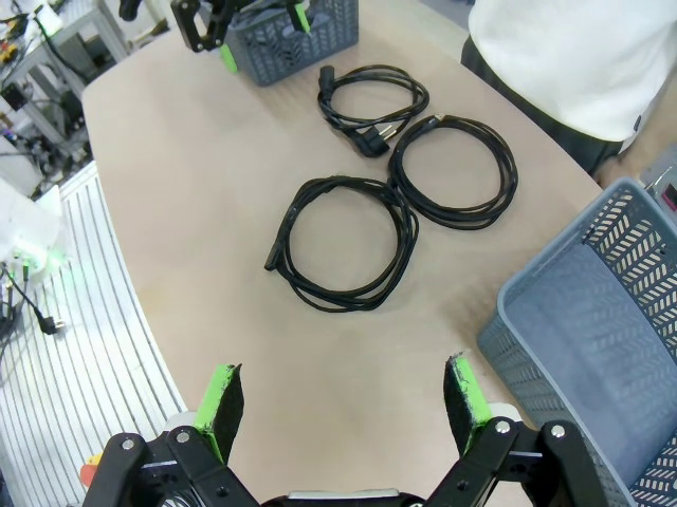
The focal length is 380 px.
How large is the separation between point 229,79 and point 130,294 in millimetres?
414

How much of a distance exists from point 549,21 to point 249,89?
469mm

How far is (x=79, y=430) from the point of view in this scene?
51.9 cm

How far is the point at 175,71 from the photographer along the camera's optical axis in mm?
630

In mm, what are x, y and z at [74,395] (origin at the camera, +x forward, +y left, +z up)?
(546, 479, -244)

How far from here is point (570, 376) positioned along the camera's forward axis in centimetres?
35.5

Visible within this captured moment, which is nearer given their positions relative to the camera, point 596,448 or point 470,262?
point 596,448

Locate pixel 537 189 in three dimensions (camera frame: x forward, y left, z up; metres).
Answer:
(0.448, -0.260, 0.093)

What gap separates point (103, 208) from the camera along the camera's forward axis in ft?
2.276

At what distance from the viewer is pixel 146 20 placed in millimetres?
1921

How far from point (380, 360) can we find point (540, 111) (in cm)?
43.7

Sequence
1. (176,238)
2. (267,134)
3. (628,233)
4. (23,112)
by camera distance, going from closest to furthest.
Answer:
(628,233) < (176,238) < (267,134) < (23,112)

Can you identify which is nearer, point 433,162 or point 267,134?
point 433,162

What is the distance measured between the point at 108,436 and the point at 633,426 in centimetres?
76.2

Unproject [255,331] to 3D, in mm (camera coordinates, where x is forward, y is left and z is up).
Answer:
(419, 94, -79)

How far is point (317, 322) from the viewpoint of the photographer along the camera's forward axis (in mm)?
415

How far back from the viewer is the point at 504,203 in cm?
43.0

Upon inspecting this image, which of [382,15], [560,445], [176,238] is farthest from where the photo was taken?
[382,15]

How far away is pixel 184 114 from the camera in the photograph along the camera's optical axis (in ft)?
1.881

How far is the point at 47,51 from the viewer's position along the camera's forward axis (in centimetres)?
104.4

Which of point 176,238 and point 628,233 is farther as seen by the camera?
point 176,238

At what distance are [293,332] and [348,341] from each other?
0.062m

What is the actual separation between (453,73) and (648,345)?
49.0 cm
